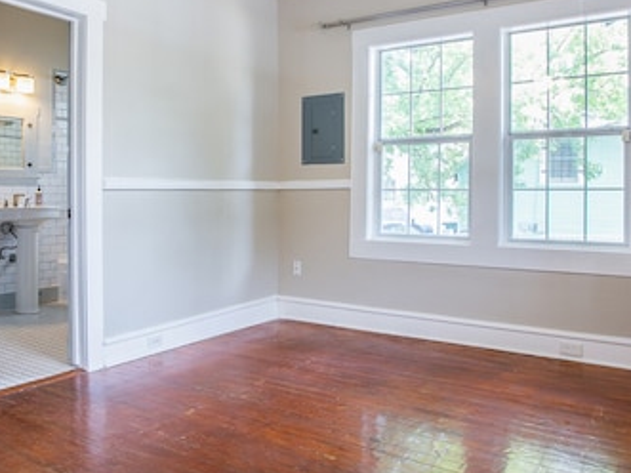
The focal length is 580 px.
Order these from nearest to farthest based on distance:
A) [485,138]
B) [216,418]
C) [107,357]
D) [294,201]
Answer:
[216,418] < [107,357] < [485,138] < [294,201]

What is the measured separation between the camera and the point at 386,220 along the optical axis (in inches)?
184

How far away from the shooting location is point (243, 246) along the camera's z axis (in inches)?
183

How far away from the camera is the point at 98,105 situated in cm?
328

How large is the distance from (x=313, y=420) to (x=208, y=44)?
2.81m

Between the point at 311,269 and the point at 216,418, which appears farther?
the point at 311,269

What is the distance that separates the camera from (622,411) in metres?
3.15

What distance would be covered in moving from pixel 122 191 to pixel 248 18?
6.51ft

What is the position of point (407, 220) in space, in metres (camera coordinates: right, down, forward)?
(0.67, -0.14, 4.59)

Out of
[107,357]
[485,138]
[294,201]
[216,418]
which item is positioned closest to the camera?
[216,418]

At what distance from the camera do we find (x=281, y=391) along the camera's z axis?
10.4ft

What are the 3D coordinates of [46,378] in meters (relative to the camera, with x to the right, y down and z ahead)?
(-1.55, 0.81, 3.17)

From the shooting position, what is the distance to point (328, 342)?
429cm

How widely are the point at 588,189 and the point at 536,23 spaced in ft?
3.77

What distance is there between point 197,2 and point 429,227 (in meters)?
2.41

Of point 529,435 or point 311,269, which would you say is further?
point 311,269

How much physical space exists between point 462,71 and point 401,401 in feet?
8.05

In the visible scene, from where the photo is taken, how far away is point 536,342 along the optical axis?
414 cm

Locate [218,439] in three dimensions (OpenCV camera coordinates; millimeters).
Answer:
(-436, 875, 2522)

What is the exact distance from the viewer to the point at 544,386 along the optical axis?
3493 mm

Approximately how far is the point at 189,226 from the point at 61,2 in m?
1.72

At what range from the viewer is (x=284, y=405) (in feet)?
9.77

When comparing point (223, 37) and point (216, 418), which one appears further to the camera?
point (223, 37)
